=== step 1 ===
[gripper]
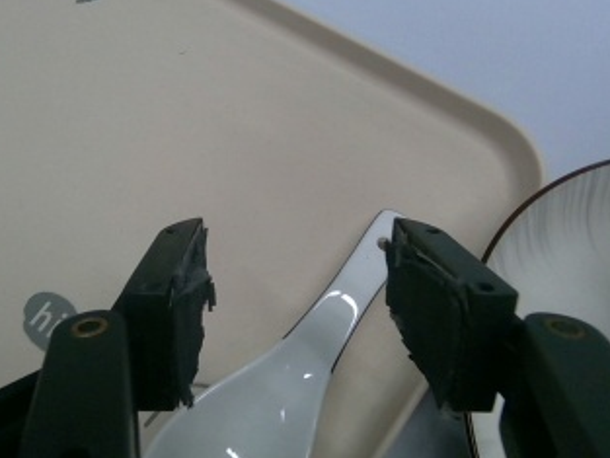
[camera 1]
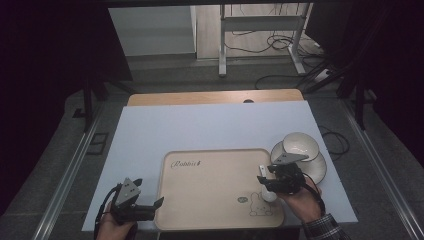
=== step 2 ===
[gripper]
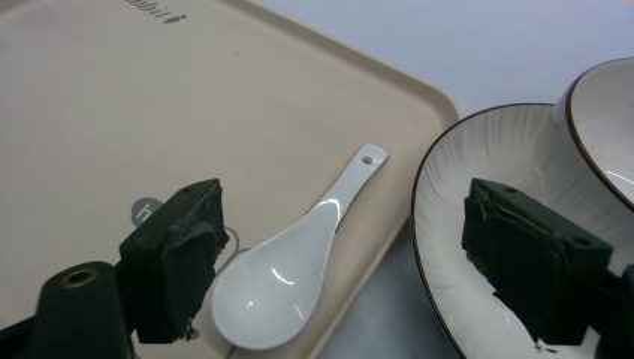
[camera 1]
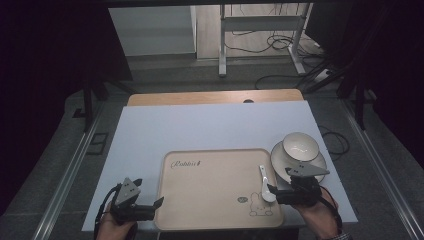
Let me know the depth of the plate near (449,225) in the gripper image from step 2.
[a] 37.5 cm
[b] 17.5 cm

[b]

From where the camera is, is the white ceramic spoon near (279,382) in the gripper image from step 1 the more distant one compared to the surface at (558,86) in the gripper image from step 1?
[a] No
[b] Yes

[a]

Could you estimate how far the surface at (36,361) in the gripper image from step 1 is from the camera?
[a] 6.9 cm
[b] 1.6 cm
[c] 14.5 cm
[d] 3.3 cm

[c]

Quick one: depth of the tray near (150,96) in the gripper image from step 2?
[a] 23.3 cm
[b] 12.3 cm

[a]

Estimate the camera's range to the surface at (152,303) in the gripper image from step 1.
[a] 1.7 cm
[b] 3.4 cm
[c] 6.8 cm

[c]

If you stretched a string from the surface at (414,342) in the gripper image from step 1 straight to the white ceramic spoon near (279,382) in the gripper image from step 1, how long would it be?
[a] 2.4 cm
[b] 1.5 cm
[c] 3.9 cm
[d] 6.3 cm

[d]

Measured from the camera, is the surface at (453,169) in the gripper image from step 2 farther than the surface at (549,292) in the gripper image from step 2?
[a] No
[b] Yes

[b]

